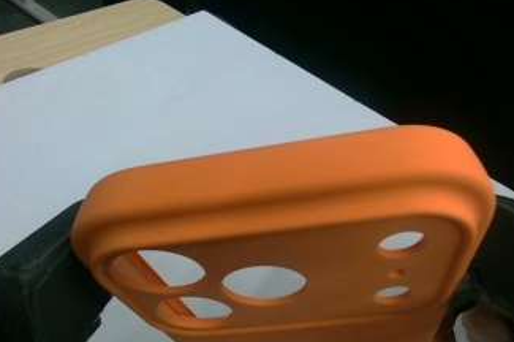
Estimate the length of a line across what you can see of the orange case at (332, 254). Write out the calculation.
Real size ≈ 7.4 cm
Endpoints: (109, 289), (484, 231)
Size in the image = √((484 - 109)² + (289 - 231)²) = 379 px
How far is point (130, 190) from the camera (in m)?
0.061
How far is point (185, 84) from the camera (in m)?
0.364
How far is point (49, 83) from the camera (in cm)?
31.3
